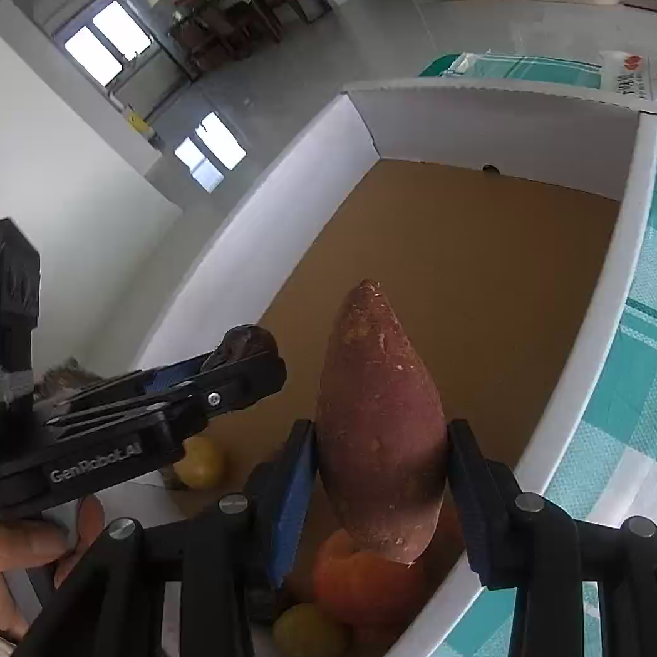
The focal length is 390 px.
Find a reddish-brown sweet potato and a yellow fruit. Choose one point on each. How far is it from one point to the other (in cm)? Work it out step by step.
Reddish-brown sweet potato: at (381, 427), depth ≈ 10.1 cm
Yellow fruit: at (201, 470), depth ≈ 28.6 cm
Offset across the image ≈ 17.7 cm
Depth offset = 28.6 - 10.1 = 18.5 cm
Distance = √(offset across the image² + depth offset²) = √(17.7² + 18.5²) = 25.6 cm
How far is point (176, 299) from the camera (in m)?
0.281
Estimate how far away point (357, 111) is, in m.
0.361
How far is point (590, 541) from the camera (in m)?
0.063
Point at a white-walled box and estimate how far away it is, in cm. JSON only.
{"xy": [312, 229], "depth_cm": 38.4}
